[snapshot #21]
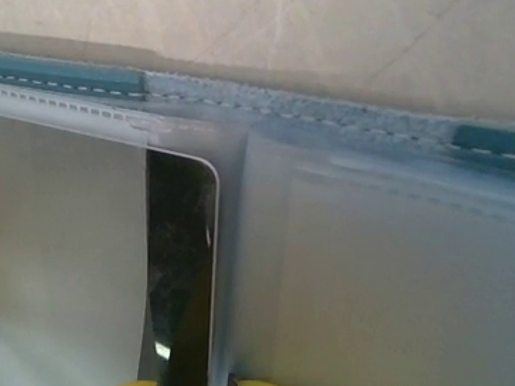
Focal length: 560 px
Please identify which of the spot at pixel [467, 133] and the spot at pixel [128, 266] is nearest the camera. spot at pixel [467, 133]
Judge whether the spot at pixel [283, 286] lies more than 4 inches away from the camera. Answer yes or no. No.
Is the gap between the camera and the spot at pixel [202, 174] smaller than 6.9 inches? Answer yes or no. Yes.
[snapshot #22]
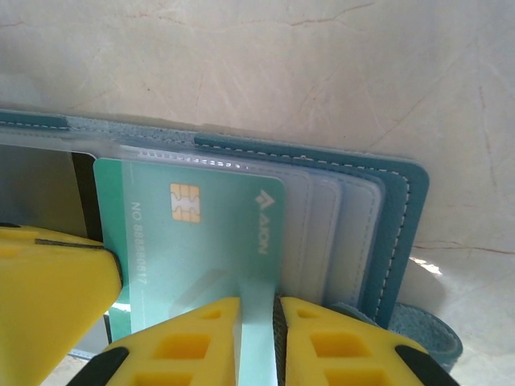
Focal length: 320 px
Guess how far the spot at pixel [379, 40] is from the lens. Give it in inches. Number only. 2.6
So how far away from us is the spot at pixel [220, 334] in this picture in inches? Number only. 2.7
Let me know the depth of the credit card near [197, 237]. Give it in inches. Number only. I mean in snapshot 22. 3.4
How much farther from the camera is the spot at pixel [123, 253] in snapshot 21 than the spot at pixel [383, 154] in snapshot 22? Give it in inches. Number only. 0.9
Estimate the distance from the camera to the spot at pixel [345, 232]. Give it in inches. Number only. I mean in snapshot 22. 3.1
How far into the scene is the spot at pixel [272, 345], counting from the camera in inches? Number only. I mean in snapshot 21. 3.6
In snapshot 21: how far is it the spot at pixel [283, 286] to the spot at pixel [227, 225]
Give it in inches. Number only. 0.5
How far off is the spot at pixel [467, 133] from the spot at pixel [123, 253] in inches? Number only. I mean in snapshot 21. 2.3
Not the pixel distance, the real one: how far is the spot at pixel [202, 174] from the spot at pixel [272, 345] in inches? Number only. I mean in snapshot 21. 1.2
